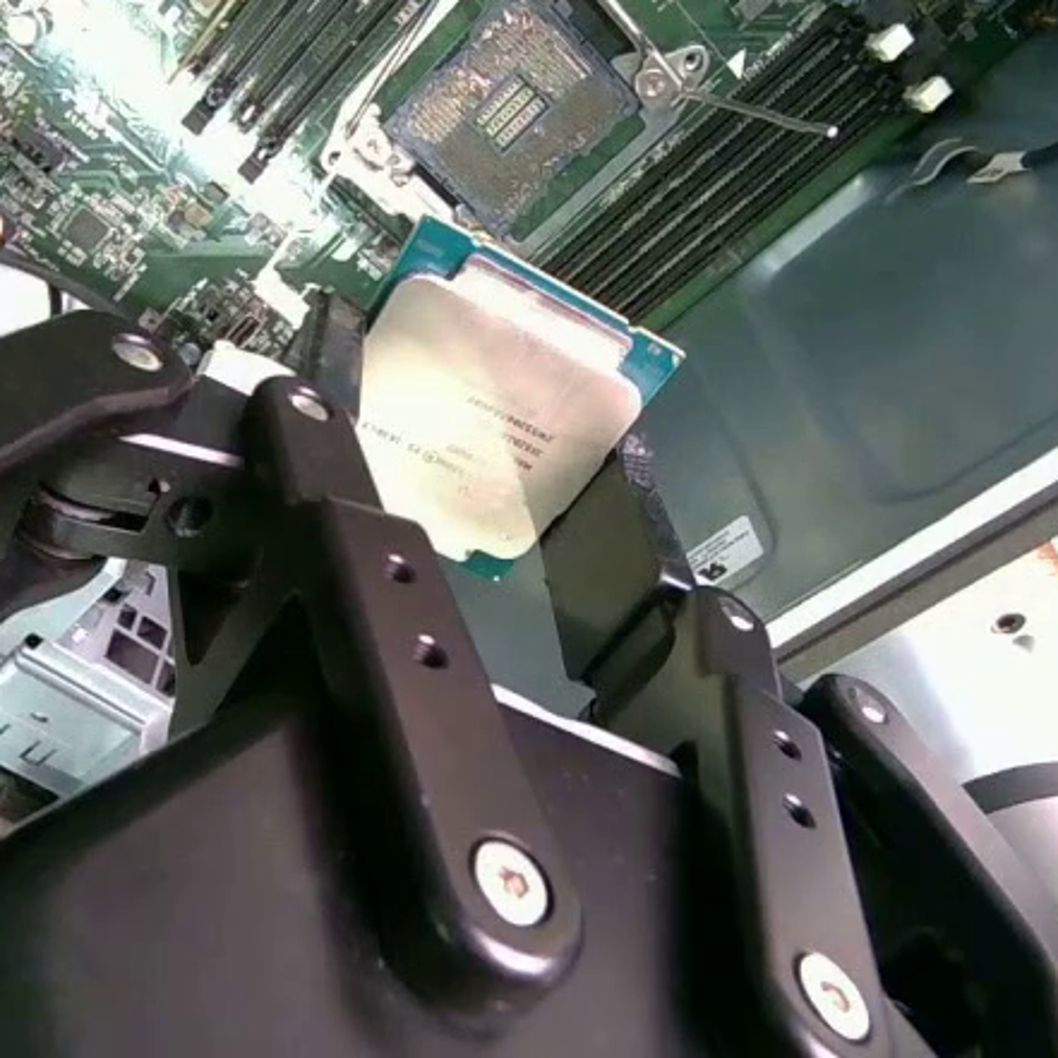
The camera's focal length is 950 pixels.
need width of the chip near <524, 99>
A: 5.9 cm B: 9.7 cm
A
